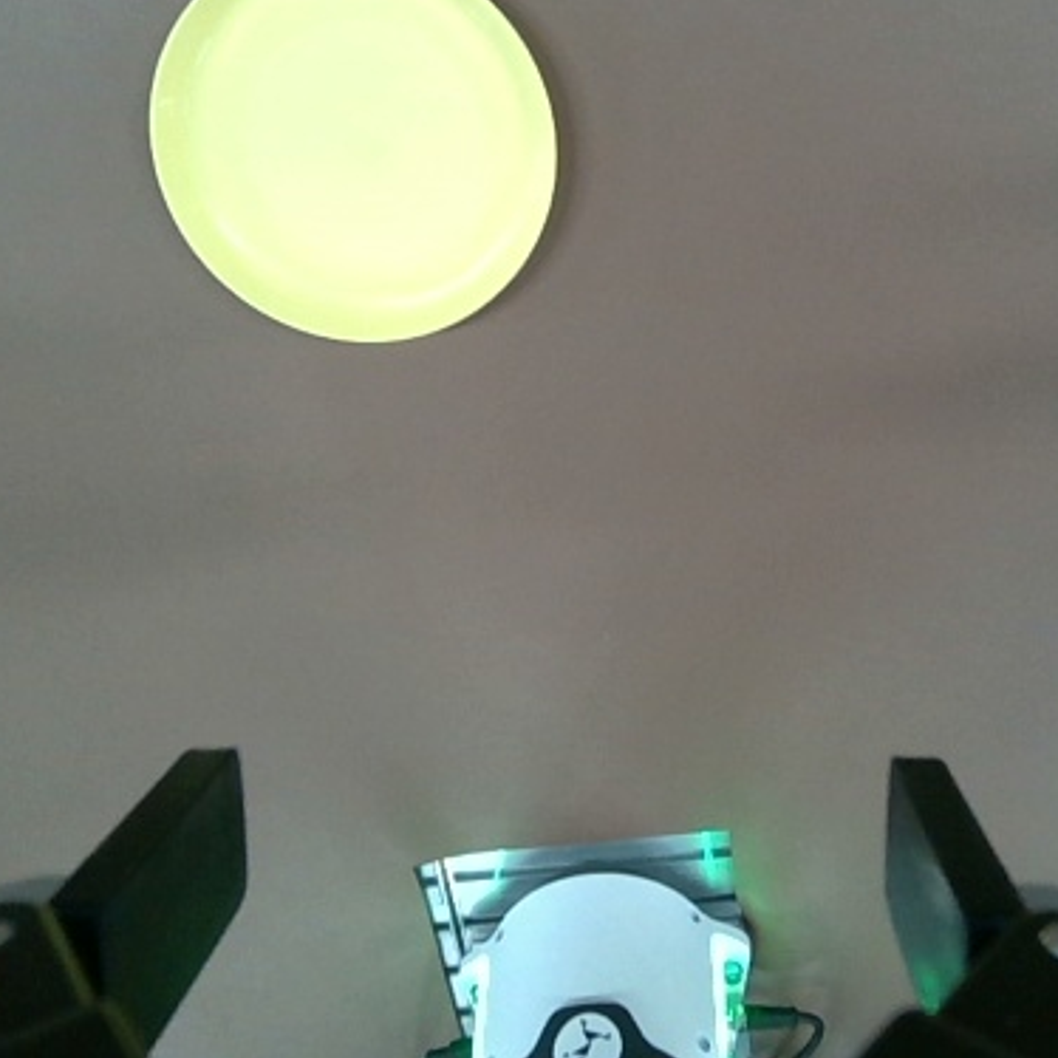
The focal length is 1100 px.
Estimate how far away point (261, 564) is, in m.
0.60
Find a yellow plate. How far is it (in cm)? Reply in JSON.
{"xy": [349, 106], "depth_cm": 50.3}
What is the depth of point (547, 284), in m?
0.54
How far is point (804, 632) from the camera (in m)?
0.62
